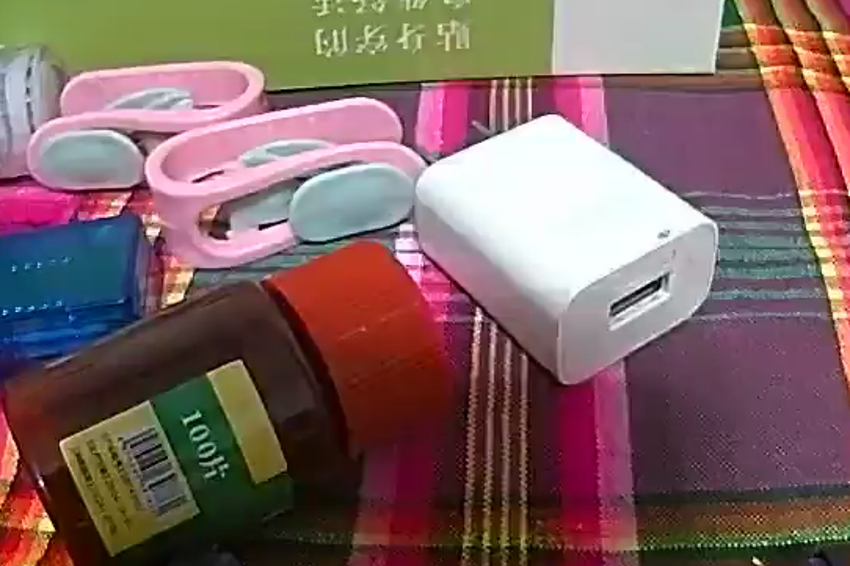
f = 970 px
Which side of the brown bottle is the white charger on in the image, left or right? Right.
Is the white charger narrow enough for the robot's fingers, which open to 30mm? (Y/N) N.
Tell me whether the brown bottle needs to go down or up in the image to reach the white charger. Up.
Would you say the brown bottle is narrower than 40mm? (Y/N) Y.
